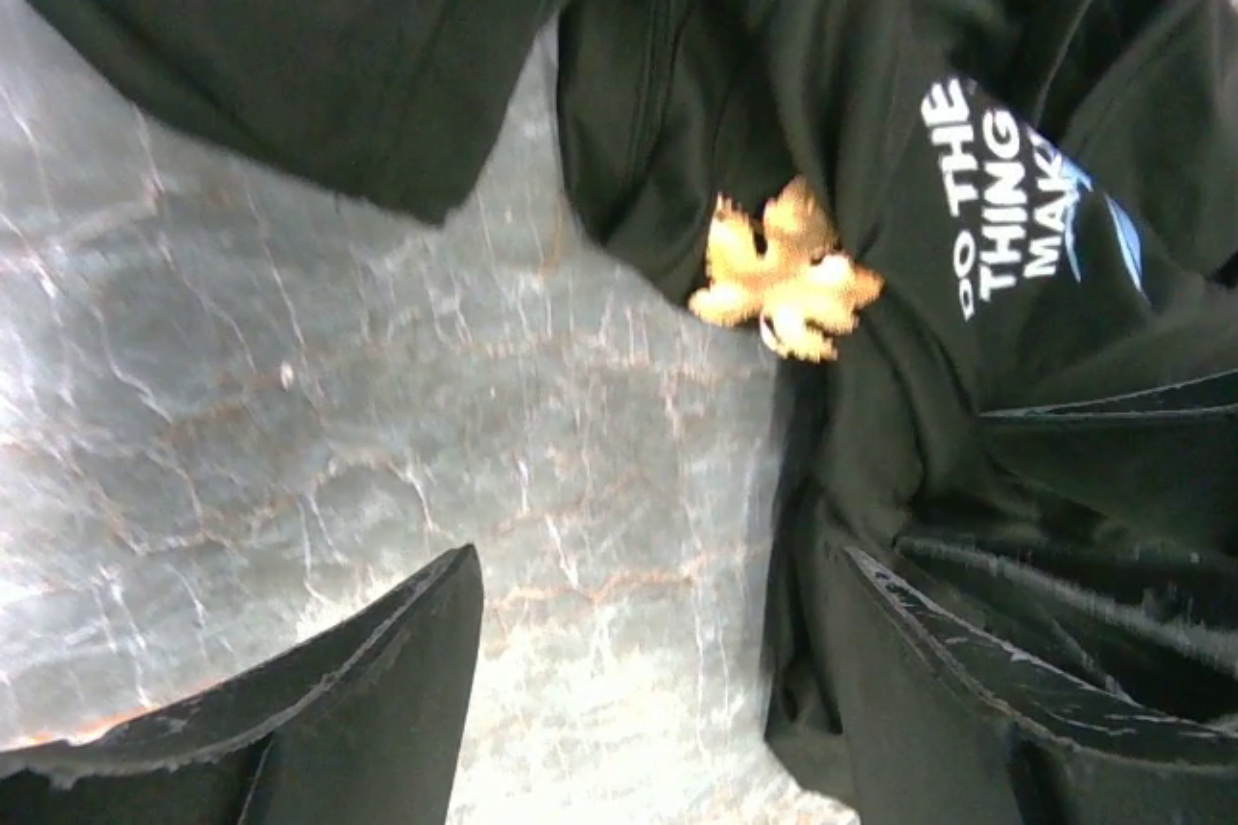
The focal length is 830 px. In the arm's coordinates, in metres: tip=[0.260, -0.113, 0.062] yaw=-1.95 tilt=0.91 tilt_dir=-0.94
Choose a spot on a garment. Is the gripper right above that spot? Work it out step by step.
Garment: at (1060, 296)
Where the gripper would land: (522, 515)
Error right in the picture ≈ 0.145 m
Error up in the picture ≈ 0.052 m
Picture right, in the arm's axes = (cos(yaw), sin(yaw)) = (cos(-1.95), sin(-1.95)) = (-0.370, -0.929)
Picture up, in the arm's axes = (-sin(yaw), cos(yaw)) = (0.929, -0.370)
Move = error right · picture right + error up · picture up = 0.145 · (-0.370, -0.929) + 0.052 · (0.929, -0.370) = (-0.005, -0.154) m
Target = tip + move = (0.260, -0.113) + (-0.005, -0.154) = (0.255, -0.267) m
Distance to move = √((-0.005)² + (-0.154)²) = 0.154 m
Lined up (within 0.02 m)? 0.154 ≥ 0.02, so no
